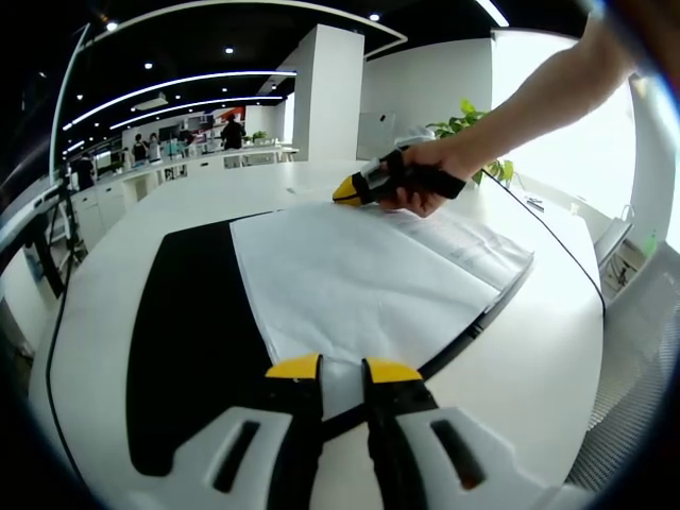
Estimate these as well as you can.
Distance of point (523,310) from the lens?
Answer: ~16.1 centimetres
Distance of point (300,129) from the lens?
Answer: ~265.1 centimetres
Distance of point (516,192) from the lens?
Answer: ~99.9 centimetres
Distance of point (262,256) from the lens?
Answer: ~22.2 centimetres
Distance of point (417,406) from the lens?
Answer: ~6.4 centimetres
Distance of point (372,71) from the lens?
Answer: ~299.4 centimetres
